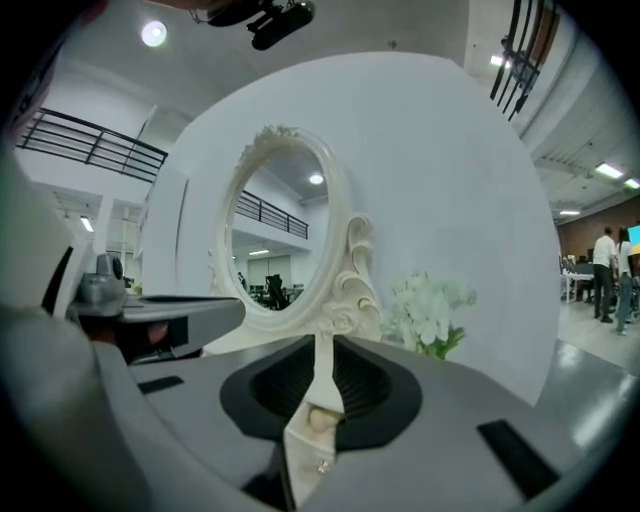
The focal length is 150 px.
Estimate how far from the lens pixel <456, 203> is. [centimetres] 26.3
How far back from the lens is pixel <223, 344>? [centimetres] 43.4
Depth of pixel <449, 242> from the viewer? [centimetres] 26.4
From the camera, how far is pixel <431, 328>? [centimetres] 13.9
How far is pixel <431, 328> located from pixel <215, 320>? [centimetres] 21.4
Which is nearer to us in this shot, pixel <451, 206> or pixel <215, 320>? pixel <215, 320>
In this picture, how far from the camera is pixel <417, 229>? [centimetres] 29.2
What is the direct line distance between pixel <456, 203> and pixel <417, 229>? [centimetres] 11.6
